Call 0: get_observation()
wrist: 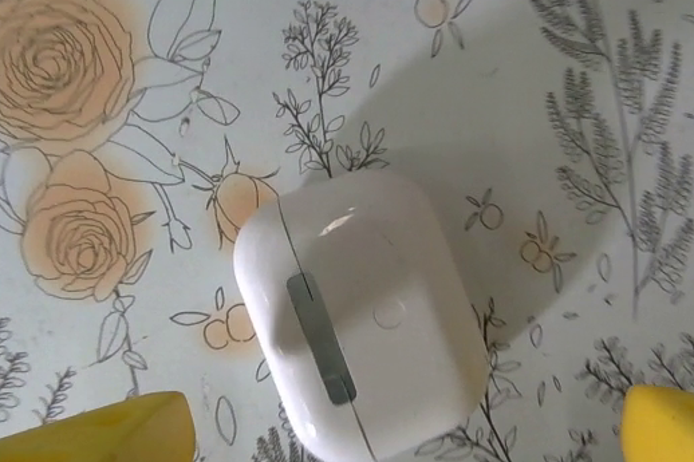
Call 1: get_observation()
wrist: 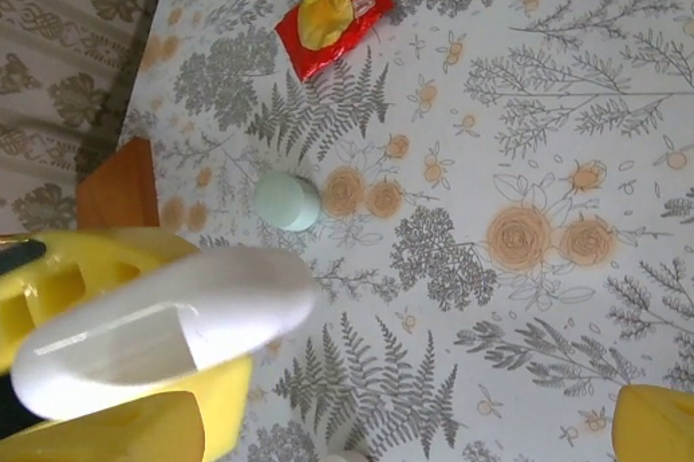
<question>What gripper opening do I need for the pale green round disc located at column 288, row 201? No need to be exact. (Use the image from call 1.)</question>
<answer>About 5 centimeters across.</answer>
